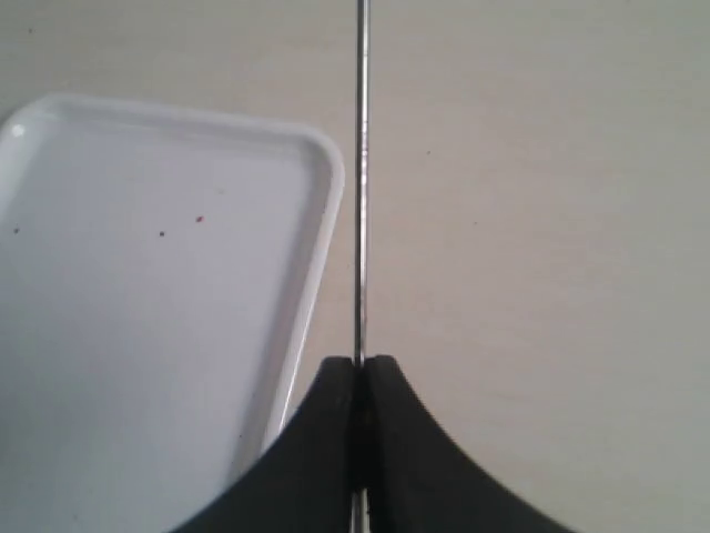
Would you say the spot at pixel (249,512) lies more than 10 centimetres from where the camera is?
no
